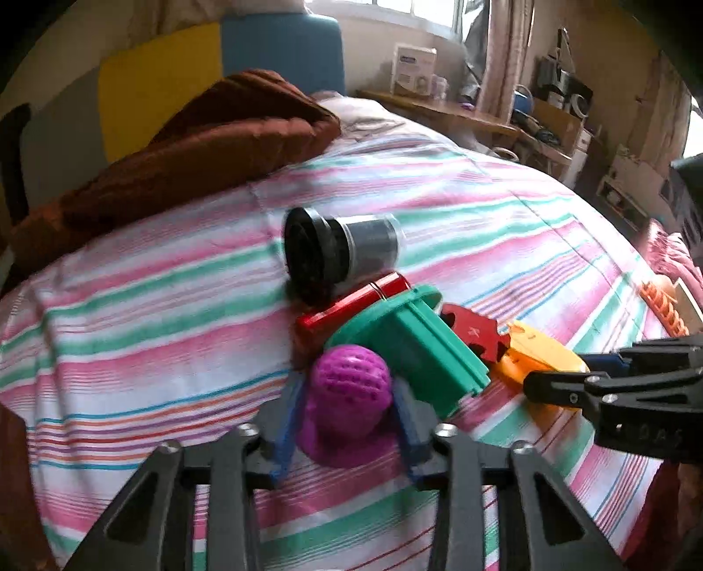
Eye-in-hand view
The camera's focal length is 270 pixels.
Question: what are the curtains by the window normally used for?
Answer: they're for blocking out light and giving some privacy.

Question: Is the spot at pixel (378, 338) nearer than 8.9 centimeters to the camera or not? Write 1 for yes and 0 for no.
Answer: 0

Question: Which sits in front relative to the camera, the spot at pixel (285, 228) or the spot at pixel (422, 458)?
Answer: The spot at pixel (422, 458)

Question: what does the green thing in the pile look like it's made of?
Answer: plastic

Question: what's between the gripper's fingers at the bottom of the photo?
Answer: a purple toy with a round, dimpled top

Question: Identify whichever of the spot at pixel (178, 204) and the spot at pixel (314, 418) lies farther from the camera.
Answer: The spot at pixel (178, 204)

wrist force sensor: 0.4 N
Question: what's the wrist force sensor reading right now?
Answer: it's reading 0.4 N.

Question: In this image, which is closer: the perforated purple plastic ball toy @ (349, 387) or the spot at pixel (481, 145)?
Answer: The perforated purple plastic ball toy @ (349, 387)

